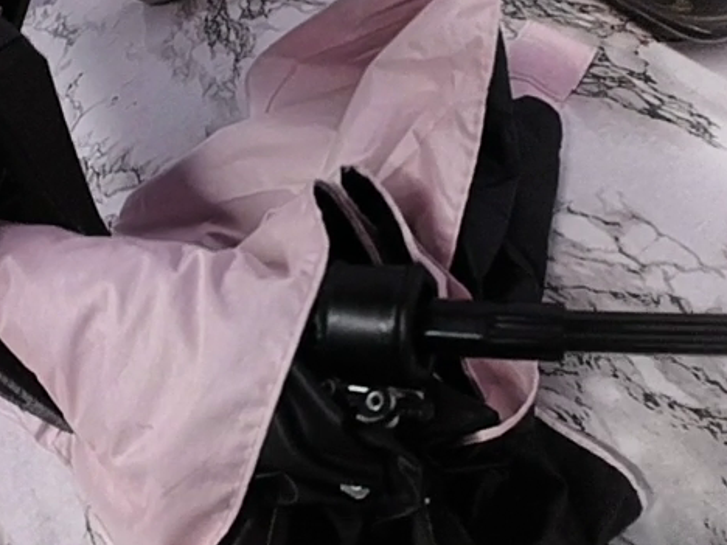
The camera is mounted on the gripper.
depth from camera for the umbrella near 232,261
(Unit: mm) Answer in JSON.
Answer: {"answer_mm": 89}
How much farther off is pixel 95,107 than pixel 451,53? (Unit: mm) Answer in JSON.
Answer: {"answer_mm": 150}
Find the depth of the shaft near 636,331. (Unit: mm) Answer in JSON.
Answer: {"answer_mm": 76}
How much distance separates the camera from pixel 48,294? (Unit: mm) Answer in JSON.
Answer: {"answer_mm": 88}
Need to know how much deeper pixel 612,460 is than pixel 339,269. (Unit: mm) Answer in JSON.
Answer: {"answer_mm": 27}
